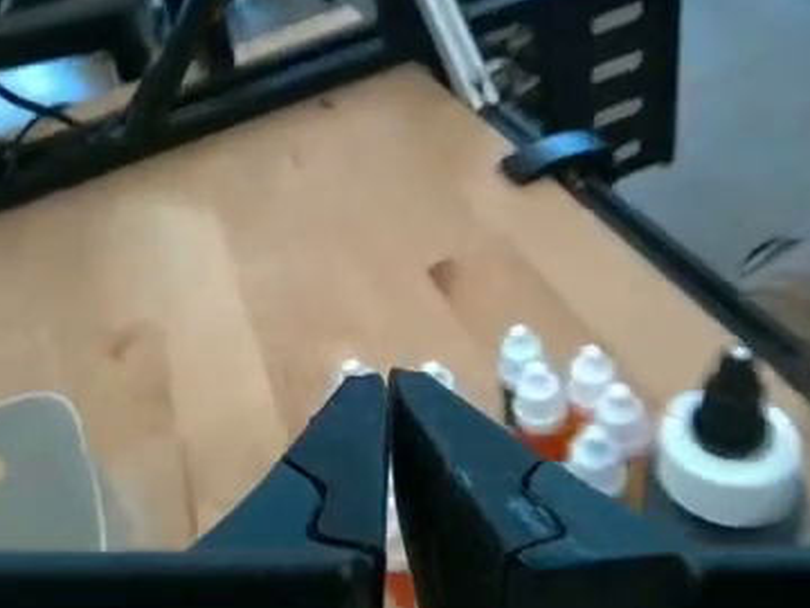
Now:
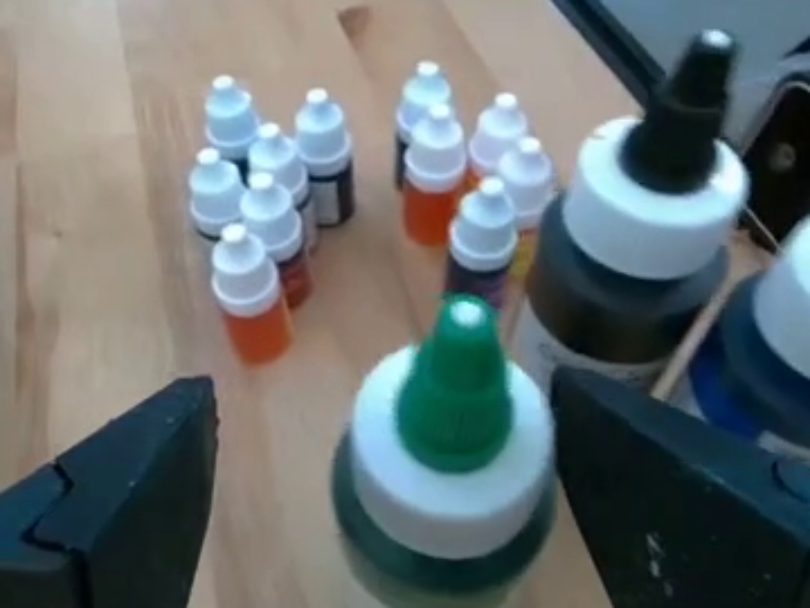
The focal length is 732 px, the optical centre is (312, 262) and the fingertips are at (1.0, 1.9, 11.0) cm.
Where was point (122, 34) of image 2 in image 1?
[247, 312]
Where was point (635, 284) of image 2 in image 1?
[730, 531]
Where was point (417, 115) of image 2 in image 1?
[516, 370]
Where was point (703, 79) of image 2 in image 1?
[735, 380]
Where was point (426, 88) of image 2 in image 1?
[520, 345]
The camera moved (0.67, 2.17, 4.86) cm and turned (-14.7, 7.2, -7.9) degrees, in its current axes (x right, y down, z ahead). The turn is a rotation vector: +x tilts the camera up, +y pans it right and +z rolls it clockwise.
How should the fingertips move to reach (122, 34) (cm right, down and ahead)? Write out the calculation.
In image 1: (247, 312)
Lens distortion: small
Without the rotation = (247, 312) rotated by (14.7, -7.2, 7.9) degrees = (157, 105)
Shift in y = 105 - 34 = 71 px
Pixels from centre = 105 - 262 = -157 px
Depth = (focal length * move down - pixels from centre * move ahead) / shift = (732 * 2.17 - (-157) * 4.86) / 71 = (1588.44 - (-763.02)) / 71 = 2351.46 / 71 = 33.1 cm
Right of the camera = (x - centre x) * depth / focal length = (122 - 312) * 33.1 / 732 = -8.6 cm
Down from the camera = (y - centre y) * depth / focal length = (34 - 262) * 33.1 / 732 = -10.3 cm
Offset = (right, down, depth) - fingertips = (-8.6, -10.3, 33.1) - (1.0, 1.9, 11.0) = (-9.6, -12.2, 22.1) cm
Between the fingers? no
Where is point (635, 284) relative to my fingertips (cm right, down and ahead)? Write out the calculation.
In image 1: (730, 531)
Lens distortion: small
Without the rotation = (730, 531) rotated by (14.7, -7.2, 7.9) degrees = (571, 365)
Shift in y = 365 - 284 = 81 px
Pixels from centre = 365 - 262 = 103 px
Depth = (focal length * move down - pixels from centre * move ahead) / shift = (732 * 2.17 - 103 * 4.86) / 81 = (1588.44 - 500.58) / 81 = 1087.86 / 81 = 13.4 cm
Right of the camera = (x - centre x) * depth / focal length = (635 - 312) * 13.4 / 732 = 5.9 cm
Down from the camera = (y - centre y) * depth / focal length = (284 - 262) * 13.4 / 732 = 0.4 cm
Offset = (right, down, depth) - fingertips = (5.9, 0.4, 13.4) - (1.0, 1.9, 11.0) = (4.9, -1.5, 2.4) cm
Between the fingers? no
